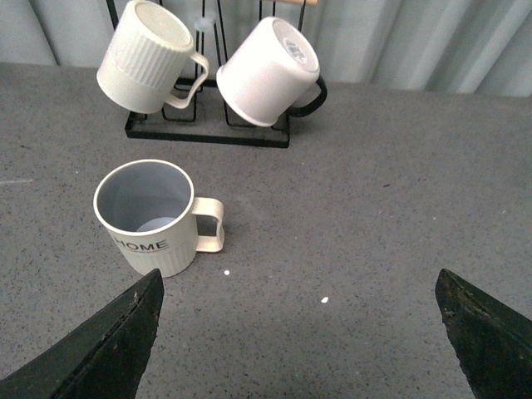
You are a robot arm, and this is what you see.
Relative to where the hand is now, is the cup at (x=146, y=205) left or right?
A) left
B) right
A

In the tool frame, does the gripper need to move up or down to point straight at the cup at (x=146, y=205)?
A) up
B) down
B

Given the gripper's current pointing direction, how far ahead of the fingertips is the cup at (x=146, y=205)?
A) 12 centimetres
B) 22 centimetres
B

